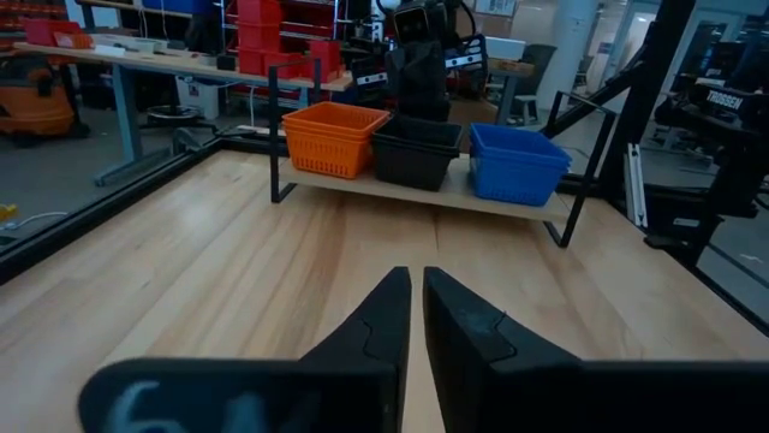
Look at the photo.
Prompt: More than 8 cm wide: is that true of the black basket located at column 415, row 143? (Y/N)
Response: Y

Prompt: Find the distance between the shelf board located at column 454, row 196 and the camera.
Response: Approx. 52.6 cm

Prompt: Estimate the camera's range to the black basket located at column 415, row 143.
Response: Approx. 49.1 cm

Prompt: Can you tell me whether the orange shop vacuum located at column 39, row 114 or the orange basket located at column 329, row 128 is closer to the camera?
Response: The orange basket

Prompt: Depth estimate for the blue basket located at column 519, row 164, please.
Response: Approx. 49.1 cm

